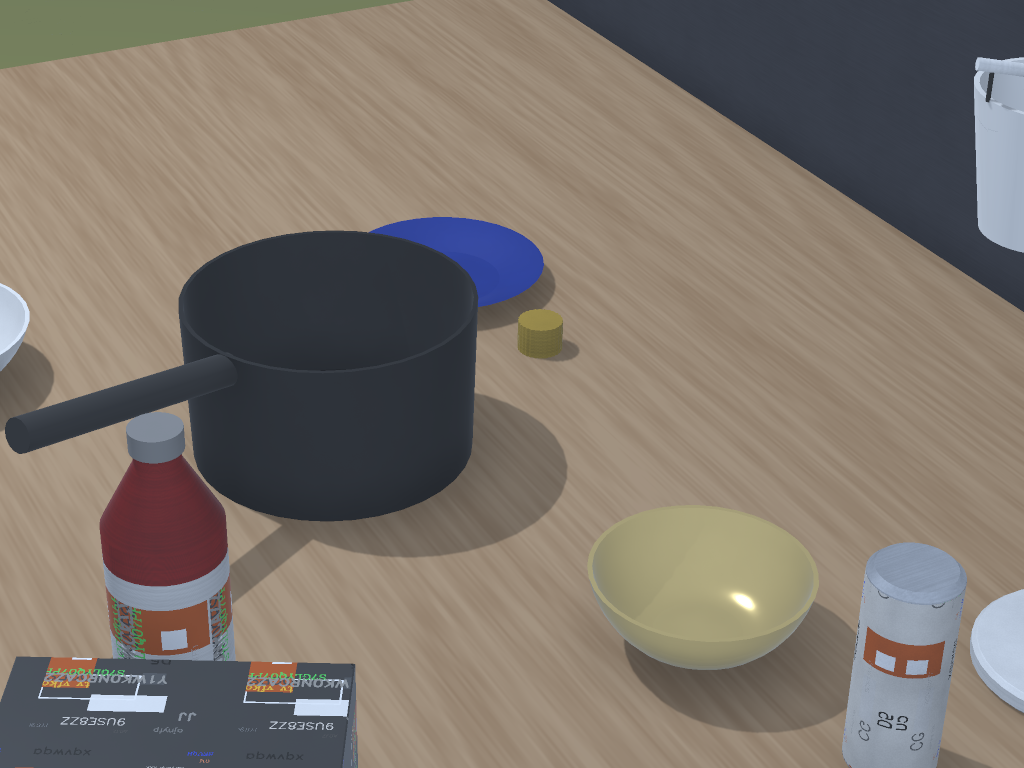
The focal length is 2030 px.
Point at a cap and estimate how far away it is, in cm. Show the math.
Position in the image: (540, 333)
Edge pixels: (540, 309), (540, 358)
Span in the image = 358 - 309 = 49 px
Physical span ~ 3.9 cm
Distance = focal length * physical span / span in the image = 2030 * 3.9 / 49 = 161.6 cm
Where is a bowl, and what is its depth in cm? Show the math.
Position in the image: (702, 584)
Edge pixels: (592, 587), (817, 587)
Span in the image = 817 - 592 = 225 px
Physical span ~ 13.4 cm
Distance = focal length * physical span / span in the image = 2030 * 13.4 / 225 = 120.9 cm
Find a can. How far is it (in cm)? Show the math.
Position in the image: (903, 657)
Edge pixels: (855, 651), (952, 664)
Span in the image = sqrt((952 - 855)**2 + (664 - 651)**2) = 98 px
Physical span ~ 5.1 cm
Distance = focal length * physical span / span in the image = 2030 * 5.1 / 98 = 105.6 cm
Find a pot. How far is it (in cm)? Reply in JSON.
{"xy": [310, 416], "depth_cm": 129.2}
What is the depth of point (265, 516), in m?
1.340
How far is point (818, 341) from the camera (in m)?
1.554
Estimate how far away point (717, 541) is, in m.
1.272
